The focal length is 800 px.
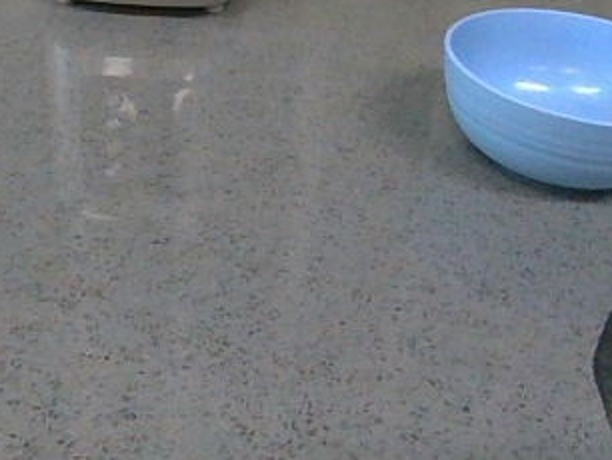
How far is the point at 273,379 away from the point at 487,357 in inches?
3.31

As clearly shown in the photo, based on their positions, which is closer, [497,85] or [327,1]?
[497,85]

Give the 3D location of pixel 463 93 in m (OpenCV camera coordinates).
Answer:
(0.076, -0.068, 0.406)

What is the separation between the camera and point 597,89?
480 mm

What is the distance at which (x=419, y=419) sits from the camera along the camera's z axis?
11.47 inches

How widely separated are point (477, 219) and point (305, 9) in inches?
10.64

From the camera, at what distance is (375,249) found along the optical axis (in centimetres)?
36.7

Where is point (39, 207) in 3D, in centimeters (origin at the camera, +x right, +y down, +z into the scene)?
(-12.4, -1.0, 35.9)

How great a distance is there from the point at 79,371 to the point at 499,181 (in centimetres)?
24.1

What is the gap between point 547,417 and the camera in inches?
11.87

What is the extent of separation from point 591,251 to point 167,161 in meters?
0.204

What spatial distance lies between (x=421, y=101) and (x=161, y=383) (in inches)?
10.63

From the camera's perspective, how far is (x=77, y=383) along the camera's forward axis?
11.03 inches

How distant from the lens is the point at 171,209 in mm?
373

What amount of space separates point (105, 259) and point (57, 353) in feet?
0.189

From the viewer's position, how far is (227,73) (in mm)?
494

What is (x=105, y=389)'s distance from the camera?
0.281 meters

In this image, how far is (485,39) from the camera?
0.465 meters

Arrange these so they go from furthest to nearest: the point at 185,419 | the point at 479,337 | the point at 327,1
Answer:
the point at 327,1, the point at 479,337, the point at 185,419

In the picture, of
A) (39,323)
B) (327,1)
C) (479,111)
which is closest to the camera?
(39,323)

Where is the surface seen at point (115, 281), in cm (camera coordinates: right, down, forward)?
(-7.9, 2.1, 32.6)

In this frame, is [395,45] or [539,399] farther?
[395,45]
